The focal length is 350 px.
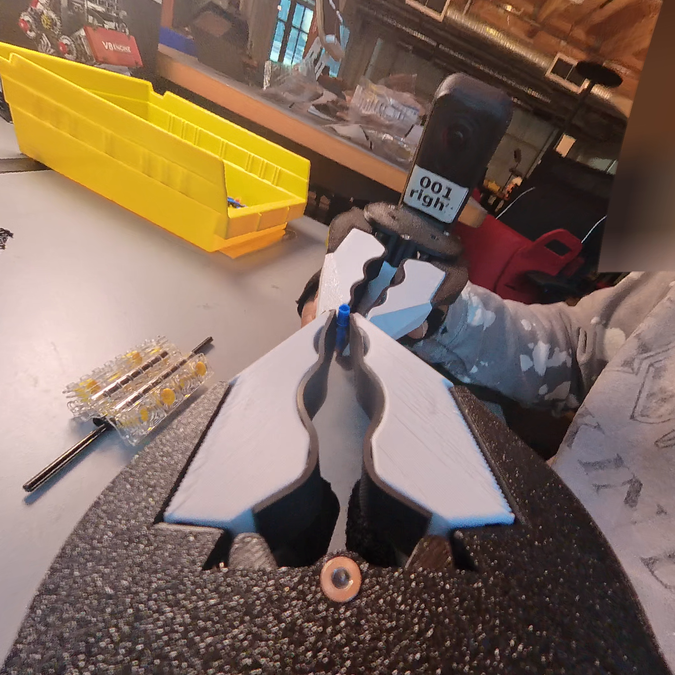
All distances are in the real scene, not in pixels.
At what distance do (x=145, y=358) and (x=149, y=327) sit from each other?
6.1 cm

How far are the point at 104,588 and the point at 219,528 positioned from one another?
0.018 metres

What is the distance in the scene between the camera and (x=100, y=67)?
0.543 meters

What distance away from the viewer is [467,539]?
2.32 inches

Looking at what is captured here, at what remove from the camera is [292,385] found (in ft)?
0.315

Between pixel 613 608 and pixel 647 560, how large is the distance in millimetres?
187

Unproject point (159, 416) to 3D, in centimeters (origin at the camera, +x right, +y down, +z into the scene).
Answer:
(-10.0, 4.7, 20.2)

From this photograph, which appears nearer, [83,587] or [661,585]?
[83,587]

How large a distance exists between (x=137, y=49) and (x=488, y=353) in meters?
0.666

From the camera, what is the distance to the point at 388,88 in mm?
667

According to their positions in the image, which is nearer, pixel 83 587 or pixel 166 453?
pixel 83 587

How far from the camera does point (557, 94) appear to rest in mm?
5085

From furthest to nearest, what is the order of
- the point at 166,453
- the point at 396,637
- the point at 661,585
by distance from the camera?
the point at 661,585
the point at 166,453
the point at 396,637

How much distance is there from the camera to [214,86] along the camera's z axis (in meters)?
0.609

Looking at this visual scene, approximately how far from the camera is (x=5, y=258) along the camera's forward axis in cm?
28.6

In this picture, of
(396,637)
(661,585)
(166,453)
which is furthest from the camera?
(661,585)

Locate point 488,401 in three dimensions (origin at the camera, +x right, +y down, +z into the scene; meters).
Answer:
(0.167, 0.073, 0.381)

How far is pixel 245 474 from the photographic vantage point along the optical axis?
0.233 feet

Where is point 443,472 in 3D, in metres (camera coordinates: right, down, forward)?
(0.022, 0.028, 0.071)

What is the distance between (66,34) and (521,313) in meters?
0.673

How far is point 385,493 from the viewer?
67 millimetres

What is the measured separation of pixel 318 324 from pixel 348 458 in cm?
15.4
